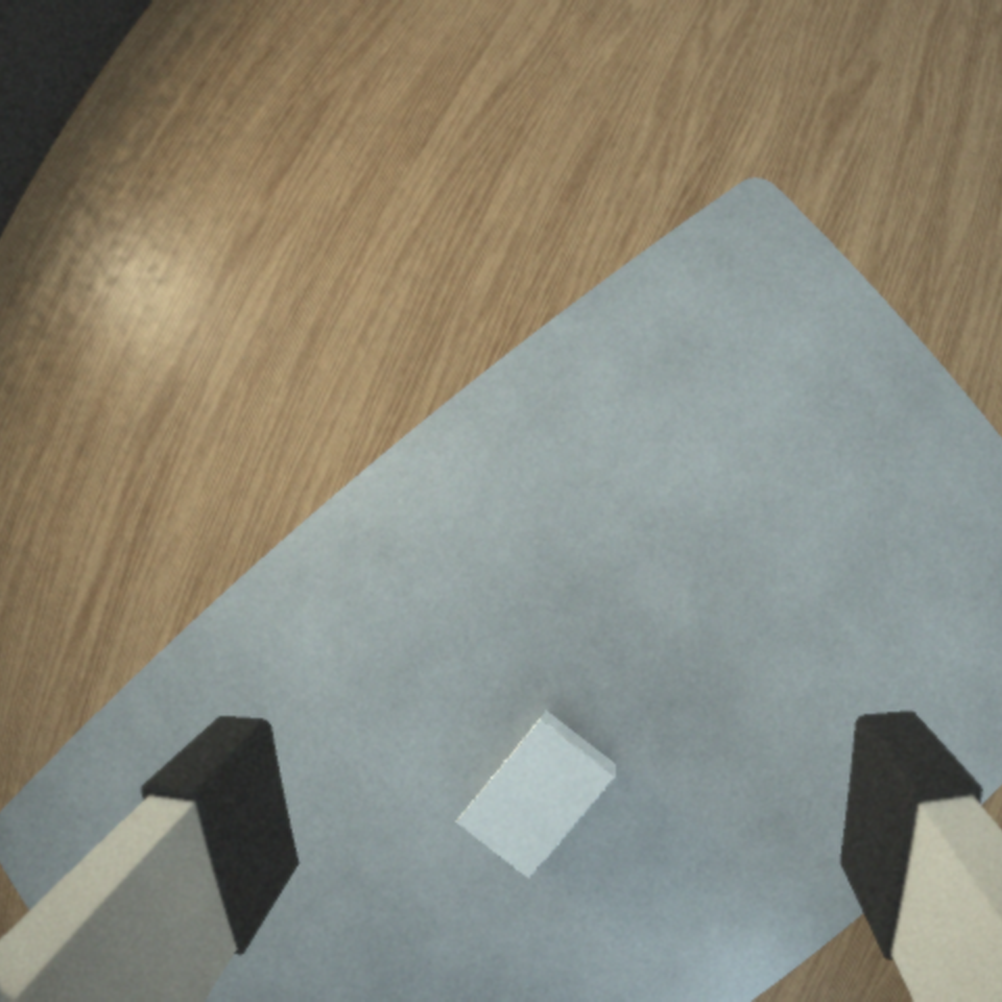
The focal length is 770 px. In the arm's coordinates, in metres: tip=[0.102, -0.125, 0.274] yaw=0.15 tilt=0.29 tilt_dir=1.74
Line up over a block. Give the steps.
Block: pixel (537, 794)
Going straight down, the gripper lands at: (599, 674)
Gap right in the picture ≈ -0.027 m
Gap up in the picture ≈ -0.050 m
Picture right, in the arm's axes = (cos(yaw), sin(yaw)) = (cos(0.15), sin(0.15)) = (0.989, 0.149)
Picture up, in the arm's axes = (-sin(yaw), cos(yaw)) = (-0.149, 0.989)
Move = gap right · picture right + gap up · picture up = -0.027 · (0.989, 0.149) + (-0.050) · (-0.149, 0.989) = (-0.019, -0.053) m
New position = tip + move = (0.102, -0.125) + (-0.019, -0.053) = (0.083, -0.178) m
Distance to move = √((-0.019)² + (-0.053)²) = 0.056 m
Lined up to begin with (within 0.02 m)? 0.056 ≥ 0.02, so no
